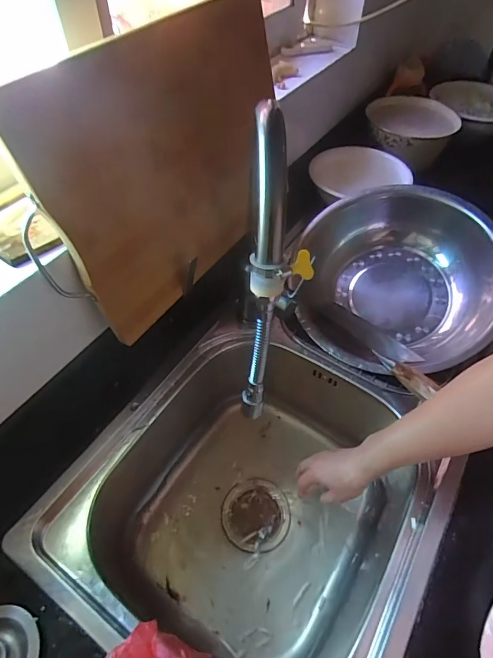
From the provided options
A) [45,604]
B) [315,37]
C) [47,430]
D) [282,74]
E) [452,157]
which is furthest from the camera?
[452,157]

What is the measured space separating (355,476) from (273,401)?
24.0 cm

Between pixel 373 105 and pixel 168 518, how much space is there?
119.6 cm

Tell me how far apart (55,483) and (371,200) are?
2.837ft

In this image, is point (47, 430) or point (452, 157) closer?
point (47, 430)

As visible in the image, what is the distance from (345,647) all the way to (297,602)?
7.7 centimetres

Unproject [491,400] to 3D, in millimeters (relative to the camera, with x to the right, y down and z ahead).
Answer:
(240, 71, 397)

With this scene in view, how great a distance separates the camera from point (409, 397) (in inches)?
22.69

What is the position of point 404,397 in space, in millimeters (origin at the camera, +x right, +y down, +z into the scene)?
(226, 98, 579)

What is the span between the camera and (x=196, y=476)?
0.67 metres

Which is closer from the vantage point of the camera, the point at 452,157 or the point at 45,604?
the point at 45,604

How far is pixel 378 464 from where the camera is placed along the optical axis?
0.48 m

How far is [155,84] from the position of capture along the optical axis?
0.42 m

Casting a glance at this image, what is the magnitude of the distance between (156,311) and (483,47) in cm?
125.3

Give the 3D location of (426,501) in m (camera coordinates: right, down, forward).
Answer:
(0.220, 0.211, 0.495)

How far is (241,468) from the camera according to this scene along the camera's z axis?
0.68 meters

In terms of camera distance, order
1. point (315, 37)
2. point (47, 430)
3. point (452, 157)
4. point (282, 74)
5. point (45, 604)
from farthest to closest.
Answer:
point (452, 157)
point (315, 37)
point (282, 74)
point (47, 430)
point (45, 604)

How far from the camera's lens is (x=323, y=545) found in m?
0.61

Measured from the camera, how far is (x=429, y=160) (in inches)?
40.59

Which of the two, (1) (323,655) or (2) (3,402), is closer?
(2) (3,402)

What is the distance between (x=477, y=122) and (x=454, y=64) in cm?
24.8

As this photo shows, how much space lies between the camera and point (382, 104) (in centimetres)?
116.2

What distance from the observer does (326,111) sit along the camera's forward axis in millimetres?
1175
